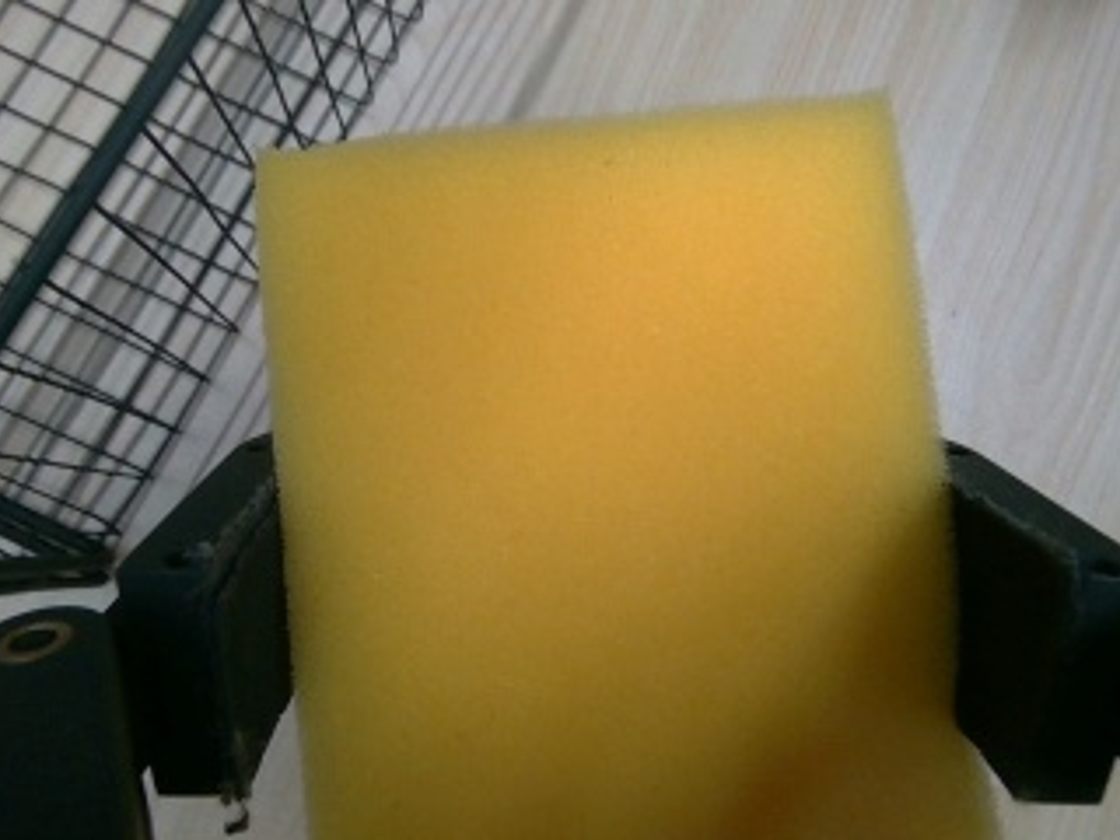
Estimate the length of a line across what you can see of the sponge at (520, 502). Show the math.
Real size ≈ 6.9 cm
Opposite edges: (284, 524), (939, 465)
Size in pixels = √((939 - 284)² + (524 - 465)²) = 658 px
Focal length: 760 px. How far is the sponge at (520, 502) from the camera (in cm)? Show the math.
Depth = focal length × real size / size in pixels = 760 × 6.9 / 658 = 8.0 cm
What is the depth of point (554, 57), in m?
0.196
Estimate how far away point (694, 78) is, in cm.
19.9
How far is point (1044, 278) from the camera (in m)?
0.198
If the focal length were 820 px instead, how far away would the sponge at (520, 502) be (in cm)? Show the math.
Depth = focal length × real size / size in pixels = 820 × 6.9 / 658 = 8.6 cm
